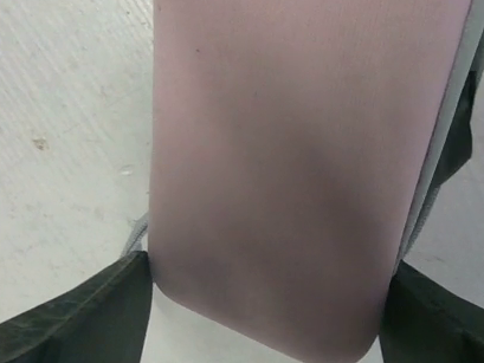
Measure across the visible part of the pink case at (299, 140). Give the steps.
Real size ≈ 6.1 cm
Endpoints: (154, 137), (428, 143)
Size in the image = √((428 - 154)² + (143 - 137)²) = 274 px
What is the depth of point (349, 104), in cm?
10.2
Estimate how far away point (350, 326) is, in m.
0.12
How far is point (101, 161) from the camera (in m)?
0.18
